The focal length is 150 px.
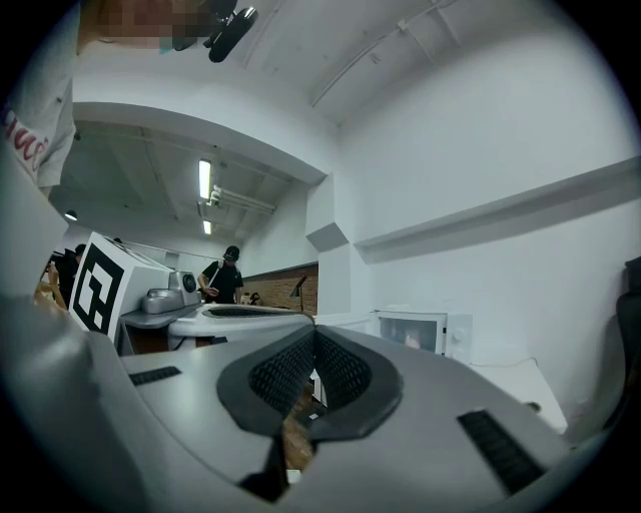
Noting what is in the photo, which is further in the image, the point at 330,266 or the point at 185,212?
the point at 185,212

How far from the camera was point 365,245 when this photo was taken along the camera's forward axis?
1.225 m

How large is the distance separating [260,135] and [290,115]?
539 mm

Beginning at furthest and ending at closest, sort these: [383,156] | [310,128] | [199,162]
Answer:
[199,162] > [310,128] > [383,156]

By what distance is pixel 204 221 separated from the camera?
3.907 meters

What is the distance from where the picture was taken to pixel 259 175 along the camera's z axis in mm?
2710

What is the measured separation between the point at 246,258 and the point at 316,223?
161.37 inches

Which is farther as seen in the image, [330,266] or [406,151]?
[330,266]

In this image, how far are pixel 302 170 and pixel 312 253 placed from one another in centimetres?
87.7

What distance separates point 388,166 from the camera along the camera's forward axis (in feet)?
3.291

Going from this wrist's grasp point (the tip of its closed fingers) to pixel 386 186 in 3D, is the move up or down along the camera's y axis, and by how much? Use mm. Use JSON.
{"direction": "up", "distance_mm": 528}

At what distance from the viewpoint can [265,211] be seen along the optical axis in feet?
10.698

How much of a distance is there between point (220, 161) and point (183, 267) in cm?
448.7

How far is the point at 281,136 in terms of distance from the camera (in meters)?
1.083

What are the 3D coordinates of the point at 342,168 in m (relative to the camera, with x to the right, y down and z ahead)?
(0.229, -0.872, 1.456)

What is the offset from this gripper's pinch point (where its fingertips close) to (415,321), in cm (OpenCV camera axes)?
(42.8, 25.3, 46.5)

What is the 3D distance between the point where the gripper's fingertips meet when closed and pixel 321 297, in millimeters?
1267

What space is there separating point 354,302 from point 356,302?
22 mm

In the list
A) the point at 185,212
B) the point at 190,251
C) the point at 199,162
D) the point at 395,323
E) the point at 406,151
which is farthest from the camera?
the point at 190,251

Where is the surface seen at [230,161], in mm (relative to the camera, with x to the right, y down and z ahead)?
(-1489, -1509, 2088)

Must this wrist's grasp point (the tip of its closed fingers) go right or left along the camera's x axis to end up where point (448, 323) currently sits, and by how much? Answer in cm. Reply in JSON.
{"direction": "right", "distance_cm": 47.5}

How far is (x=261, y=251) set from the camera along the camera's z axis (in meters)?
3.360

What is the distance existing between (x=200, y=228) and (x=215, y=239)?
2.427 ft

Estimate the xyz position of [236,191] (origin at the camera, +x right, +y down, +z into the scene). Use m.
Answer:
(-1.951, -1.414, 3.148)

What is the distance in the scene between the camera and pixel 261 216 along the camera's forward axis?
399.9 cm

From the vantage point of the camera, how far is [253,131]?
928mm

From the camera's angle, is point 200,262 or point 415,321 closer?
point 415,321
